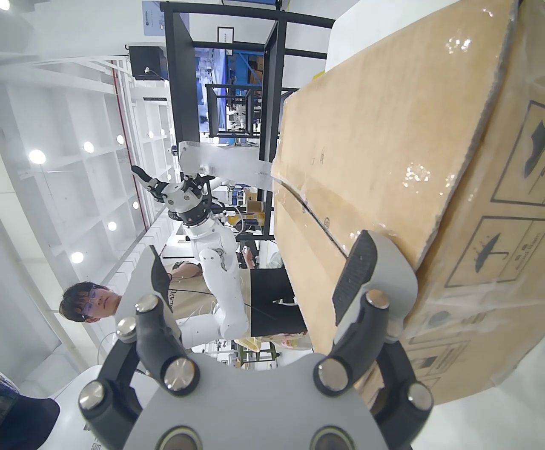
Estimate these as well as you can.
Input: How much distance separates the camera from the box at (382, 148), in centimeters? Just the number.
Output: 10.1
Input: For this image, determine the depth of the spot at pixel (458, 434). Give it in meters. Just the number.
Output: 0.202
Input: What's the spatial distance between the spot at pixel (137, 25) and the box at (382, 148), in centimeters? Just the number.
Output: 392.1
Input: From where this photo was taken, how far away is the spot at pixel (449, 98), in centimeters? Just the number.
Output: 6.7
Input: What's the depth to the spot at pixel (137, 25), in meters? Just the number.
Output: 2.437
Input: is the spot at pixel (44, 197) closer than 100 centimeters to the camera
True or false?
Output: False.
